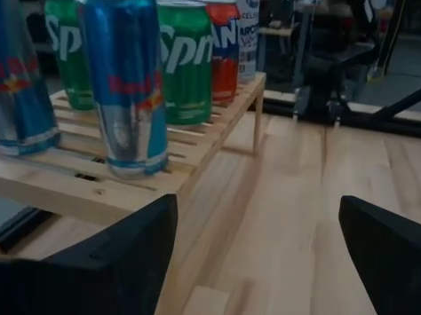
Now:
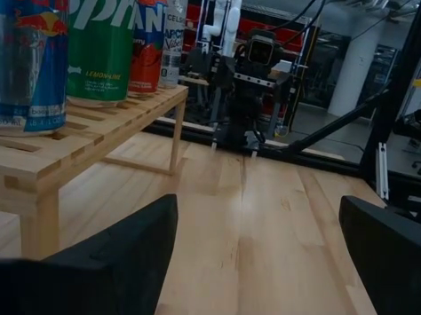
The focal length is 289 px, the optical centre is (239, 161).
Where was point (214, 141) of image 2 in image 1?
[295, 114]
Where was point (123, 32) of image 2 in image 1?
[203, 67]
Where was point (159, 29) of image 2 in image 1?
[233, 42]
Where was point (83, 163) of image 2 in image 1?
[185, 194]
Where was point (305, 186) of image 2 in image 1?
[390, 160]
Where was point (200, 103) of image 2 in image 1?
[283, 53]
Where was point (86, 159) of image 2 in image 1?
[186, 191]
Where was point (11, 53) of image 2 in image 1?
[131, 129]
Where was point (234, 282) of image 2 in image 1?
[311, 265]
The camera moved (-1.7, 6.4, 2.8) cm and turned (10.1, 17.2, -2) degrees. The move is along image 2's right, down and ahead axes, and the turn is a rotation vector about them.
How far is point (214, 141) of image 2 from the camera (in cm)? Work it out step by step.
Same point in image 1: (295, 114)
Lens distortion: small
Corrected for the turn = (295, 114) rotated by (-10.1, -17.2, 2) degrees = (208, 166)
Disparity in y = 166 - 141 = 25 px
Pixels from centre = 166 - 161 = 5 px
Depth = (focal length × move down - pixels from centre × move ahead) / disparity = (289 × 6.4 - 5 × 2.8) / 25 = (1849.6 - 14) / 25 = 1835.6 / 25 = 73.4 cm
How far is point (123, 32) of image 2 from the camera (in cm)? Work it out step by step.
Same point in image 1: (203, 67)
Lens distortion: small
Corrected for the turn = (203, 67) rotated by (-10.1, -17.2, 2) degrees = (115, 113)
Disparity in y = 113 - 32 = 81 px
Pixels from centre = 113 - 161 = -48 px
Depth = (focal length × move down - pixels from centre × move ahead) / disparity = (289 × 6.4 - (-48) × 2.8) / 81 = (1849.6 - (-134.4)) / 81 = 1984 / 81 = 24.5 cm
